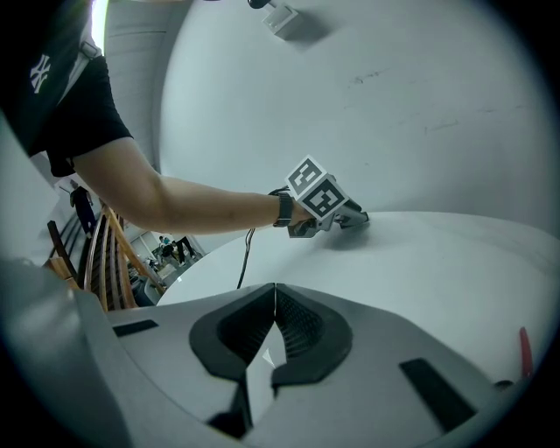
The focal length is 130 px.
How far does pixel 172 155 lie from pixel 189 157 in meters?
0.519

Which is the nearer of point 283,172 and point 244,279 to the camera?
point 244,279

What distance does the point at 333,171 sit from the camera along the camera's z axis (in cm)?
34.8

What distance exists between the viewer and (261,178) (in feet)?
1.766

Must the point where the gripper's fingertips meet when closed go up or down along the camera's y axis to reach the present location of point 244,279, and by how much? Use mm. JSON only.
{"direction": "down", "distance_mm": 106}

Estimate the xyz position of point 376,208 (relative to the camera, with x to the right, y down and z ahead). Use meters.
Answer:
(0.274, -0.036, 0.320)

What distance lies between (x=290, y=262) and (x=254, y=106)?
1.687ft

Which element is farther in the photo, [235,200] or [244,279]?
[244,279]

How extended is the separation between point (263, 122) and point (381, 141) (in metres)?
0.361

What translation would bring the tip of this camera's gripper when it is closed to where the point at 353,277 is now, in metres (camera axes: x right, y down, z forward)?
(0.135, 0.042, 0.090)

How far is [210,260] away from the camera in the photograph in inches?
23.79

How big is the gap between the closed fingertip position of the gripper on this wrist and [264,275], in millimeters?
231

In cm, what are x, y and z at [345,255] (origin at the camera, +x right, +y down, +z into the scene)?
(13.7, 6.9, 25.2)

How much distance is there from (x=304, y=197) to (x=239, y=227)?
0.409 ft

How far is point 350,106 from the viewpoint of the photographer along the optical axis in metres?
0.230

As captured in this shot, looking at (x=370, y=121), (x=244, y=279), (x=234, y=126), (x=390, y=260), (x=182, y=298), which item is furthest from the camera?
(x=234, y=126)

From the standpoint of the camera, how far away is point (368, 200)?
0.324m

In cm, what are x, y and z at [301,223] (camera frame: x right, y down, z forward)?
(4.9, 0.4, 28.1)

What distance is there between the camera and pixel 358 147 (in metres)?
0.274

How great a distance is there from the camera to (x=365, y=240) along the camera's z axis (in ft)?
0.842

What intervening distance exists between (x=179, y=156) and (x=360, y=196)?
4.697 feet

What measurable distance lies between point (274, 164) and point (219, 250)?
51.9 cm

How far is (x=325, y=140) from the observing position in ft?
1.031

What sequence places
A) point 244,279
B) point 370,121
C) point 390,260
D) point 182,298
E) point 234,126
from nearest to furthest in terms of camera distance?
point 390,260 → point 370,121 → point 244,279 → point 182,298 → point 234,126

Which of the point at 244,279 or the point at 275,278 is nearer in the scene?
the point at 275,278

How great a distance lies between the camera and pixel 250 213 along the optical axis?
231mm

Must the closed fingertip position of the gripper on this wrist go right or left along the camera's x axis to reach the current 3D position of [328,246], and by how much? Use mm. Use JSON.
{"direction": "right", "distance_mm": 127}
